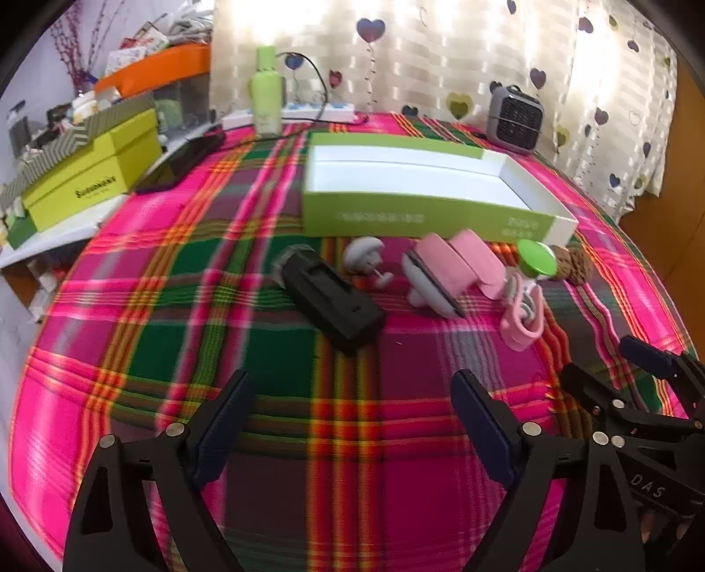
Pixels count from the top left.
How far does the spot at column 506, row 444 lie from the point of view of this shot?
around 62 millimetres
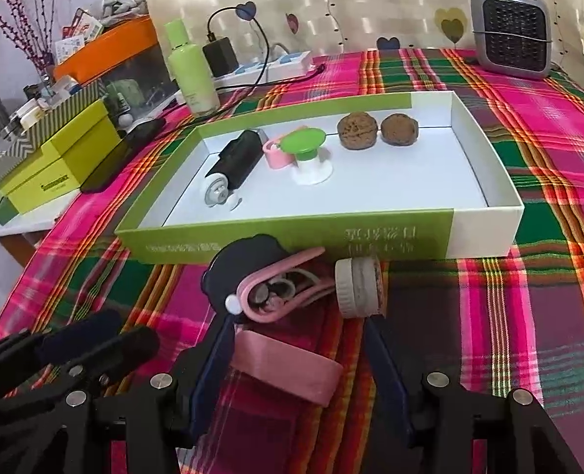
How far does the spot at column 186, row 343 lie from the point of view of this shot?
around 152 millimetres
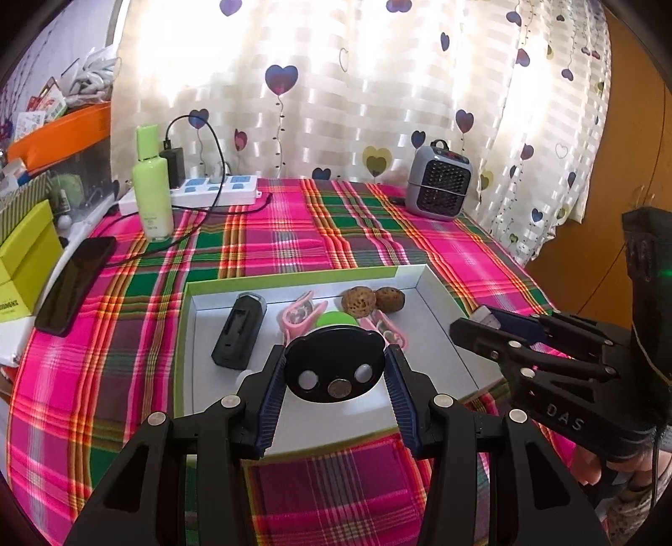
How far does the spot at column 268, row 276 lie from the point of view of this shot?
around 217 millimetres
